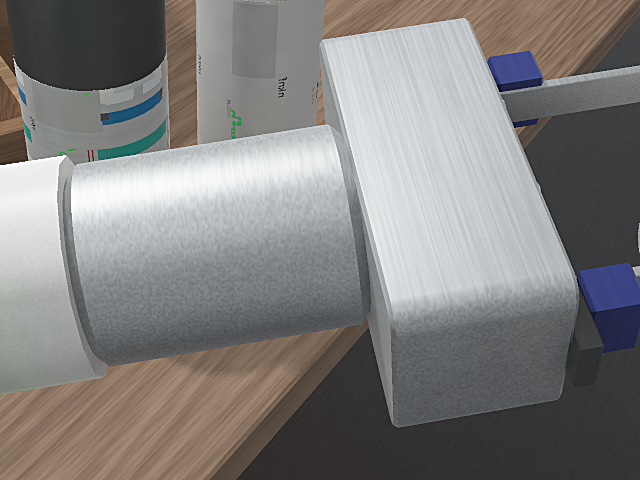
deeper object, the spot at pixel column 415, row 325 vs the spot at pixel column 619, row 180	The spot at pixel column 619, row 180
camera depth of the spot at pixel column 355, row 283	28 cm
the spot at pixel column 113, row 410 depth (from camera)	55 cm
